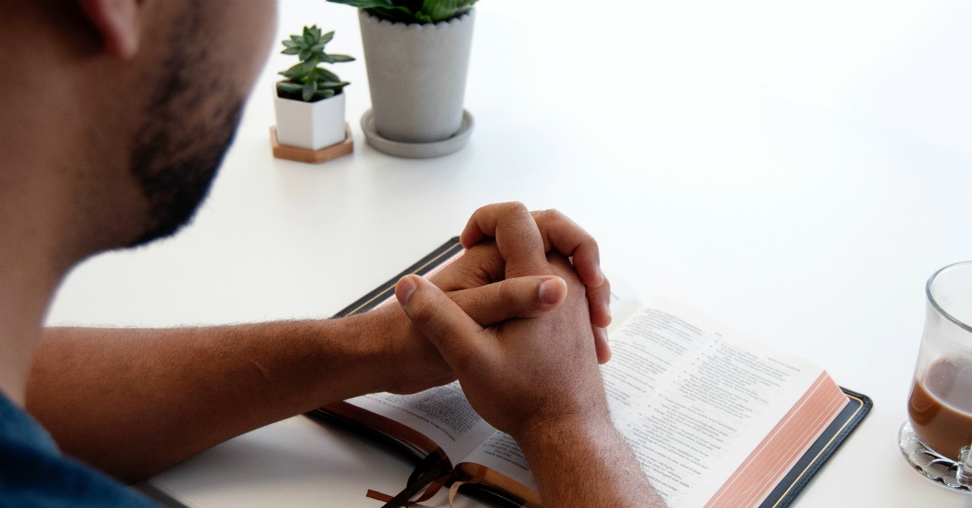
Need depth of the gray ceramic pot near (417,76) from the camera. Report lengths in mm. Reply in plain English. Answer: The depth of the gray ceramic pot near (417,76) is 1338mm.
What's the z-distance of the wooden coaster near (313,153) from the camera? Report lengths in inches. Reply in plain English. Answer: The distance between the lens and the wooden coaster near (313,153) is 53.6in.
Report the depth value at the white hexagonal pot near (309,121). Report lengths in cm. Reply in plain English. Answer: The range from the camera to the white hexagonal pot near (309,121) is 134.8cm.
